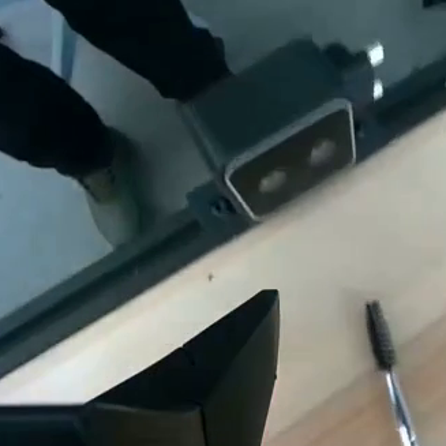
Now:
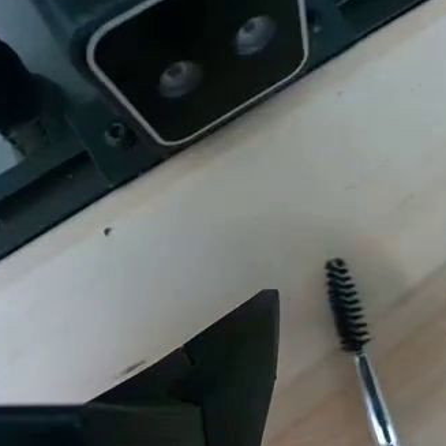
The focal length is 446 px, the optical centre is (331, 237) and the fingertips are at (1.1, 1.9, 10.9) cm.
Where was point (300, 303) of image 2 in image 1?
[345, 336]
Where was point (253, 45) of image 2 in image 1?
[320, 158]
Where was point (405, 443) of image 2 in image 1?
[423, 440]
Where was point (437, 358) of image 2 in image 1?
out of view
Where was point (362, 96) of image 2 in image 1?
[395, 180]
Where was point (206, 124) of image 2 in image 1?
[283, 202]
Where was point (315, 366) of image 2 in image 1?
[354, 383]
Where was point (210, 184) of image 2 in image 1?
[283, 244]
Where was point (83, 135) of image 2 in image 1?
[196, 208]
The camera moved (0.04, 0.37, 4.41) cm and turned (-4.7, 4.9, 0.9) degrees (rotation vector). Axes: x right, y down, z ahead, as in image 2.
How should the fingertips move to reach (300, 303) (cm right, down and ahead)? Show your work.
Same point in image 1: (345, 336)
Lens distortion: small
Corrected for the turn = (345, 336) rotated by (4.7, -4.9, -0.9) degrees = (308, 298)
Shift in x = 308 − 300 = 8 px, too small to triangulate
Depth by eye ≈ 11.8 cm
Right of the camera = (x − centre x) × depth / focal length = (300 − 331) × 11.8 / 446 = -0.8 cm
Down from the camera = (y − centre y) × depth / focal length = (303 − 237) × 11.8 / 446 = 1.7 cm
Offset = (right, down, depth) − fingertips = (-0.8, 1.7, 11.8) − (1.1, 1.9, 10.9) = (-1.9, -0.2, 0.9) cm
Between the fingers? maybe
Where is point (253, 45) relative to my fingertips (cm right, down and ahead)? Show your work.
Same point in image 1: (320, 158)
Lens distortion: small
Corrected for the turn = (320, 158) rotated by (4.7, -4.9, -0.9) degrees = (280, 120)
Shift in y = 120 − 45 = 75 px
Pixels from centre = 120 − 237 = -117 px
Depth = (focal length × move down − pixels from centre × move ahead) / shift = (446 × 0.37 − (-117) × 4.41) / 75 = (165.02 − (-515.97)) / 75 = 680.99 / 75 = 9.1 cm
Right of the camera = (x − centre x) × depth / focal length = (253 − 331) × 9.1 / 446 = -1.6 cm
Down from the camera = (y − centre y) × depth / focal length = (45 − 237) × 9.1 / 446 = -3.9 cm
Offset = (right, down, depth) − fingertips = (-1.6, -3.9, 9.1) − (1.1, 1.9, 10.9) = (-2.7, -5.8, -1.8) cm
Between the fingers? no
